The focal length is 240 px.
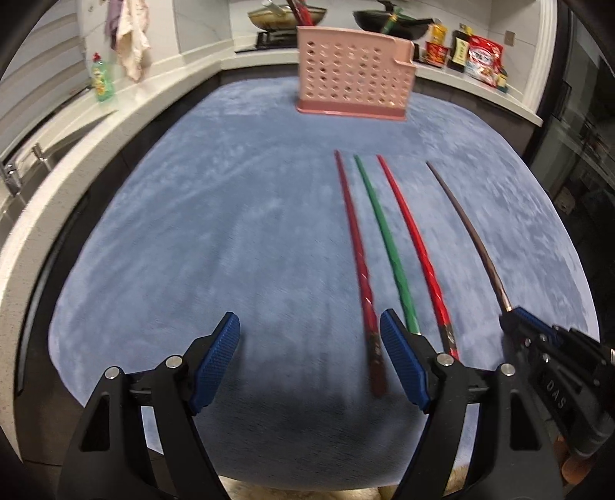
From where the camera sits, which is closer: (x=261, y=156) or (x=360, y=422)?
(x=360, y=422)

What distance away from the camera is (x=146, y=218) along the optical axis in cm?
19.7

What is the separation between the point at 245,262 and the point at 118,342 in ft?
0.409

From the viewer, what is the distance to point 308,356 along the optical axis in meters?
0.135

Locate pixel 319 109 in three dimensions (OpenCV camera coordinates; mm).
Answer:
(18, -220, 327)

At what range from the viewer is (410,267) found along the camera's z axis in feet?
0.562

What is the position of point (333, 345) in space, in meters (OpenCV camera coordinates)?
(0.016, 0.060, 0.139)

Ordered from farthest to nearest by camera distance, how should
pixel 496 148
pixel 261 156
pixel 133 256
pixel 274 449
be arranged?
pixel 496 148
pixel 261 156
pixel 133 256
pixel 274 449

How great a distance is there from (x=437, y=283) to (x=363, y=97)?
11.71 inches

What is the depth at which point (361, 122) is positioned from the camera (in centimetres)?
31.6

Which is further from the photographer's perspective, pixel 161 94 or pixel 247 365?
pixel 161 94

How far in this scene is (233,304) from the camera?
0.501 feet

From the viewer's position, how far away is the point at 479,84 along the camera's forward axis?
57.8 cm

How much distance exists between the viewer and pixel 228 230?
7.40 inches

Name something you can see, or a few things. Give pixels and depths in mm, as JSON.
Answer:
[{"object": "dark red chopstick", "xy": [355, 246], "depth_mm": 180}, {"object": "table", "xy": [191, 230], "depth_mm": 188}]

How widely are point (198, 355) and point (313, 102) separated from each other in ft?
1.198

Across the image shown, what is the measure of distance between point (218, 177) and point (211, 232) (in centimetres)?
7.7

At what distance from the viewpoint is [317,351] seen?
136mm
